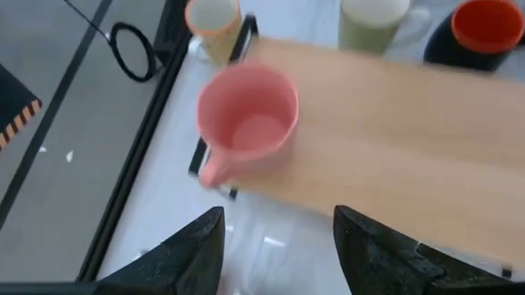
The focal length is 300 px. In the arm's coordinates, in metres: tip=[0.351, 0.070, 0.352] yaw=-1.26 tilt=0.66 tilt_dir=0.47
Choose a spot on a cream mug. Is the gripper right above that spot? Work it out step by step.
Cream mug: pixel (213, 16)
Spot straight below the gripper: (292, 249)
Error right in the image ≈ -0.109 m
Error up in the image ≈ 0.344 m
Image right, in the arm's axes = (cos(yaw), sin(yaw)) = (cos(-1.26), sin(-1.26)) = (0.306, -0.952)
Image up, in the arm's axes = (-sin(yaw), cos(yaw)) = (0.952, 0.306)
Move = error right · image right + error up · image up = -0.109 · (0.306, -0.952) + 0.344 · (0.952, 0.306) = (0.294, 0.209) m
New position = tip + move = (0.351, 0.070) + (0.294, 0.209) = (0.645, 0.279) m
Length of the move = √(0.294² + 0.209²) = 0.361 m
Lined up (within 0.02 m)? 0.361 ≥ 0.02, so no
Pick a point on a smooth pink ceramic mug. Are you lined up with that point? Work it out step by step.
Smooth pink ceramic mug: pixel (247, 100)
Spot straight below the gripper: (292, 249)
Error right in the image ≈ -0.035 m
Error up in the image ≈ 0.128 m
Image right, in the arm's axes = (cos(yaw), sin(yaw)) = (cos(-1.26), sin(-1.26)) = (0.306, -0.952)
Image up, in the arm's axes = (-sin(yaw), cos(yaw)) = (0.952, 0.306)
Move = error right · image right + error up · image up = -0.035 · (0.306, -0.952) + 0.128 · (0.952, 0.306) = (0.111, 0.072) m
New position = tip + move = (0.351, 0.070) + (0.111, 0.072) = (0.462, 0.142) m
Length of the move = √(0.111² + 0.072²) = 0.132 m
Lined up (within 0.02 m)? 0.132 ≥ 0.02, so no
